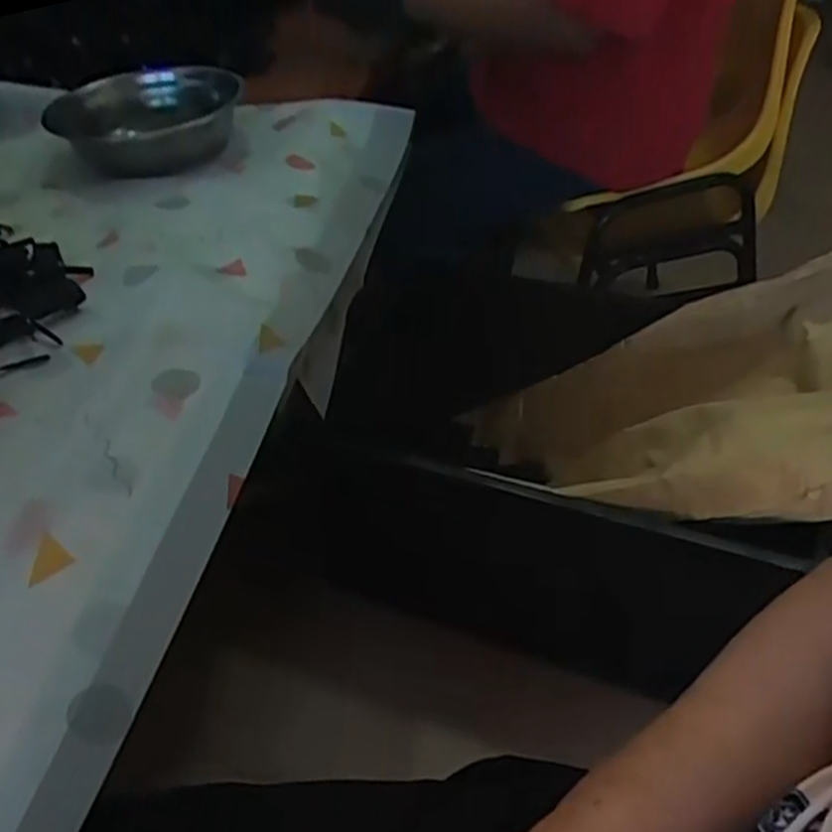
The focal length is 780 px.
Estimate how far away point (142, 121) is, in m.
0.838
